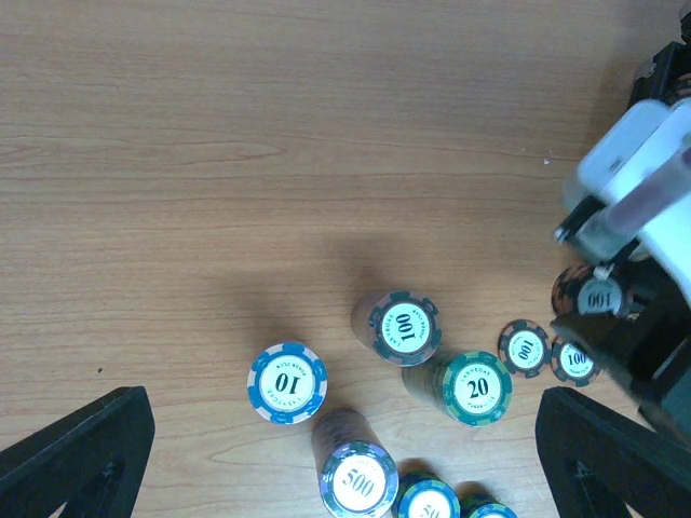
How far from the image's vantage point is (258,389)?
20.7cm

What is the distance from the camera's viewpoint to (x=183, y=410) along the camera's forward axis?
26.5cm

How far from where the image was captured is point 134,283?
0.891 feet

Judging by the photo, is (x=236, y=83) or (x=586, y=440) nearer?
(x=586, y=440)

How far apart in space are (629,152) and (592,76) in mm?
254

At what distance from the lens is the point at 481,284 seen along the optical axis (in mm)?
302

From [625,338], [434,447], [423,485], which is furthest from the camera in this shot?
[434,447]

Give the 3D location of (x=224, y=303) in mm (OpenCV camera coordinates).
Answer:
(-77, 28, 277)

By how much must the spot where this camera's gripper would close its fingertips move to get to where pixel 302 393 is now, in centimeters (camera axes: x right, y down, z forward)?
(-2.0, 3.1, 11.5)

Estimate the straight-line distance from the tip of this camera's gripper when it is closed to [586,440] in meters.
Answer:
0.048

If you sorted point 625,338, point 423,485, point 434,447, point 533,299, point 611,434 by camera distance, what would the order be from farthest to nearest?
1. point 533,299
2. point 434,447
3. point 423,485
4. point 625,338
5. point 611,434

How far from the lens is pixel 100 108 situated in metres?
0.283

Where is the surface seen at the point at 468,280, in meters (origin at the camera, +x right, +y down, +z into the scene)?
(0.090, 0.013, 0.301)

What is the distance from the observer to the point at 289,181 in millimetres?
293

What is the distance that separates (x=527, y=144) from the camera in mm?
320

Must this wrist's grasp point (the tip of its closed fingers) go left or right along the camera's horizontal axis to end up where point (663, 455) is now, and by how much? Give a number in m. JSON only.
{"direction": "right", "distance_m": 0.047}

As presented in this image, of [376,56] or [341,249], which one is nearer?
[341,249]

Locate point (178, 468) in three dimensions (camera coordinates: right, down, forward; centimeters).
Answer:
(-10.1, 12.9, 26.0)

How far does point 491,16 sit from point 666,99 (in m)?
0.147

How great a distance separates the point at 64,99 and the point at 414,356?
11.06 inches

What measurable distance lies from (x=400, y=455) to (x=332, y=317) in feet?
0.334

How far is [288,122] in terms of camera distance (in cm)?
29.8

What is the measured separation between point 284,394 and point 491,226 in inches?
7.61

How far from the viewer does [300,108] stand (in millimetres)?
301

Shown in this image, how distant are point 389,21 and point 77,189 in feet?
0.831

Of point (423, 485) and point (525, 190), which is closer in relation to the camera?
point (423, 485)

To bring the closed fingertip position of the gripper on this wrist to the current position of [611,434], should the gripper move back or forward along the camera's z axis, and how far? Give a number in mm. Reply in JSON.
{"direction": "back", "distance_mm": 26}
